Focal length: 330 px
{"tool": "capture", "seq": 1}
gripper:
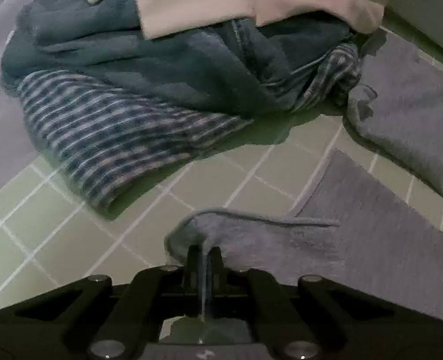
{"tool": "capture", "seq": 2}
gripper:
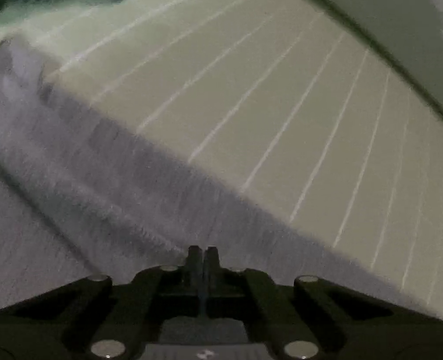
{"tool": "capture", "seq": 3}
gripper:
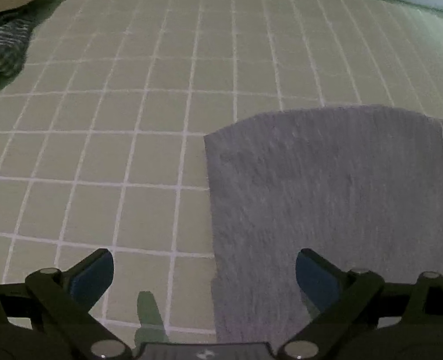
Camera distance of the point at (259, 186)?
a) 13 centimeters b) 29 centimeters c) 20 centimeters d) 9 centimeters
c
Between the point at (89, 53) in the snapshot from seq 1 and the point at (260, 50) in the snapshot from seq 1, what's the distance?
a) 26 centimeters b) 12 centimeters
b
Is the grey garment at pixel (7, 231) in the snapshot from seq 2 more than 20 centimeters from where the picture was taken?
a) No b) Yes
a
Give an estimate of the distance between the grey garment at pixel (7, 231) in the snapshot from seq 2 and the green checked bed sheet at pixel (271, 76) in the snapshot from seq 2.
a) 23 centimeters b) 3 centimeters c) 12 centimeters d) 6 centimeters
a
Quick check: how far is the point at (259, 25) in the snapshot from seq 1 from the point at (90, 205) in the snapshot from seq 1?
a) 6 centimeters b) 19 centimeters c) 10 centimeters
b
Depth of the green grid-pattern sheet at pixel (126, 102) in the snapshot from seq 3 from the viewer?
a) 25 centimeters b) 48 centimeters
a
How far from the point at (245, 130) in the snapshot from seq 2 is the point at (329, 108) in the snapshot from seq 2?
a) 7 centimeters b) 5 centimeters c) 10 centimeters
c
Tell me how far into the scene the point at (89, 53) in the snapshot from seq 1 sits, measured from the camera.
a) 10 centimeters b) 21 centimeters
b
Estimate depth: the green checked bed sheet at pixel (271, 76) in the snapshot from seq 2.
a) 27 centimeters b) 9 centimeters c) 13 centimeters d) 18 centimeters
a
